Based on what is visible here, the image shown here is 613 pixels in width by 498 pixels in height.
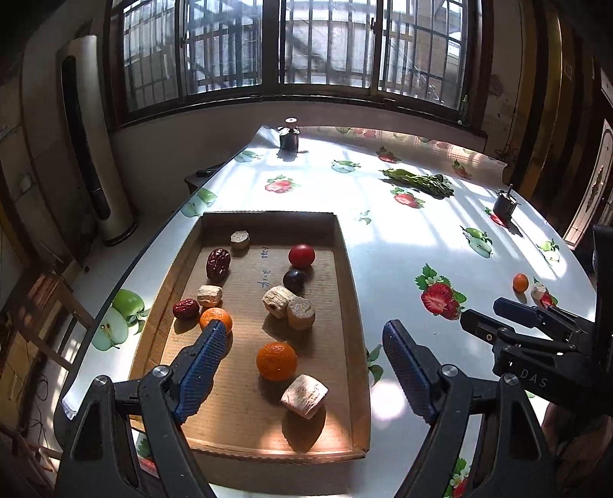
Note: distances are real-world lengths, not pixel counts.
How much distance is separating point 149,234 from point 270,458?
6.117 ft

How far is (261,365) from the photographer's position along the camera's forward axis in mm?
179

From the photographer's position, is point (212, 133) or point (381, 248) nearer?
point (381, 248)

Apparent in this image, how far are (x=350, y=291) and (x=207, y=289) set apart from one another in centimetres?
15.2

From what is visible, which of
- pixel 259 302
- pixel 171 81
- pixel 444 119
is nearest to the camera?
pixel 259 302

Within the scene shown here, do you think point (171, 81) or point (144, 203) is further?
point (144, 203)

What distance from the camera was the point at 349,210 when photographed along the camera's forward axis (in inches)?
15.72

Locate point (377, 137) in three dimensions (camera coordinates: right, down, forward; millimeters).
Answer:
(222, -373, 638)

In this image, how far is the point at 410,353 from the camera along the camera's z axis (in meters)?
0.079

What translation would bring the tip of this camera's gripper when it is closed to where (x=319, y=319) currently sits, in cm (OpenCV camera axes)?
(1.5, 3.0, 11.1)

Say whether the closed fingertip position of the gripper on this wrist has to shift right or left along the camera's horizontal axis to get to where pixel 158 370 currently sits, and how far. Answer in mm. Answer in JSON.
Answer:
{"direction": "left", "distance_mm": 54}

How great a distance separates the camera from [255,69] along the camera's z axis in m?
1.071

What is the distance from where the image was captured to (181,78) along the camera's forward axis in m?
1.051

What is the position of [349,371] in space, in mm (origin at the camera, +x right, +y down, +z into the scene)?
(41, 104, 196)

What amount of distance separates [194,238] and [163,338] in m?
0.148

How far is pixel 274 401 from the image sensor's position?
0.176 metres

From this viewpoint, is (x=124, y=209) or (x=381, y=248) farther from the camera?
(x=124, y=209)

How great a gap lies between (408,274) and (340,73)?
1.345 m

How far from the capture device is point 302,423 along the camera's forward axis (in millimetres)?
163

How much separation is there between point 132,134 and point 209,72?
0.711 m

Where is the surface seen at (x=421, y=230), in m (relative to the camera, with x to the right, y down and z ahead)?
(0.198, -0.047, 0.366)

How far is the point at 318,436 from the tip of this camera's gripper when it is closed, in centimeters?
11.6

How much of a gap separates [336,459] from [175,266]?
0.256 meters

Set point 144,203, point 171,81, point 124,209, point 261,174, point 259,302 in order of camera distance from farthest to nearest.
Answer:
point 144,203, point 124,209, point 171,81, point 261,174, point 259,302

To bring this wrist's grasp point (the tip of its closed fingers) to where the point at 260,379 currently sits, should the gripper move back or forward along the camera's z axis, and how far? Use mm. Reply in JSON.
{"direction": "forward", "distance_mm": 60}

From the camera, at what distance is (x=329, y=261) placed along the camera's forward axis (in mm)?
307

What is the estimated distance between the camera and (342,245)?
0.282m
